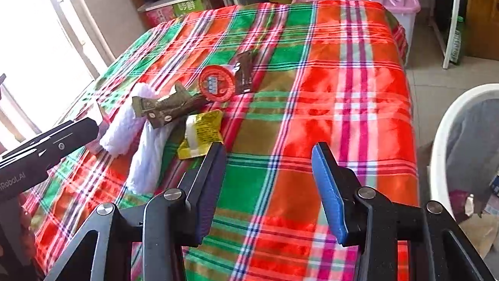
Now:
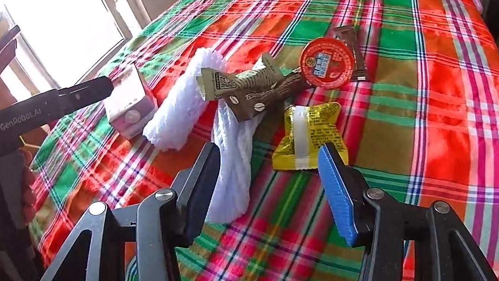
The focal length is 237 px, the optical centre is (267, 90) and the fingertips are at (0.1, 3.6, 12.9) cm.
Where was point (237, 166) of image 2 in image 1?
[152, 158]
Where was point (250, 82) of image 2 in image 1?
[164, 103]
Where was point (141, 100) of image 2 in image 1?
[100, 124]
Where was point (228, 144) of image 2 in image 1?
[147, 144]
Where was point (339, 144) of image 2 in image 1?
[216, 137]
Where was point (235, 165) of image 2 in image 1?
[151, 158]
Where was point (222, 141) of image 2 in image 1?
[143, 143]
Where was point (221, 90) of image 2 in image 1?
[145, 110]
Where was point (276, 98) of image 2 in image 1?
[180, 111]
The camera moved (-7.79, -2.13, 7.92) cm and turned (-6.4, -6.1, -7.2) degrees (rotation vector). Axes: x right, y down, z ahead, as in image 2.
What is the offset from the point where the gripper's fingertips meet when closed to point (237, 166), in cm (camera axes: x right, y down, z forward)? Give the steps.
In image 1: (152, 158)
Lens distortion: too large to triangulate
Depth ≈ 14.4 cm
Right of the camera ≈ -1.9 cm
Down from the camera ≈ 4.8 cm
Offset = (right, down, depth) − fingertips = (-1.9, 4.8, 14.4) − (0.1, 3.6, 12.9) = (-2.0, 1.2, 1.5) cm
Between the fingers? maybe
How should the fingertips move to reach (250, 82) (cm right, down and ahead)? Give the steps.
In image 1: (164, 103)
Lens distortion: too large to triangulate
Depth ≈ 19.0 cm
Right of the camera = (x − centre x) × depth / focal length = (250 − 267) × 19.0 / 237 = -1.4 cm
Down from the camera = (y − centre y) × depth / focal length = (82 − 90) × 19.0 / 237 = -0.6 cm
Offset = (right, down, depth) − fingertips = (-1.4, -0.6, 19.0) − (0.1, 3.6, 12.9) = (-1.5, -4.2, 6.1) cm
Between the fingers? no
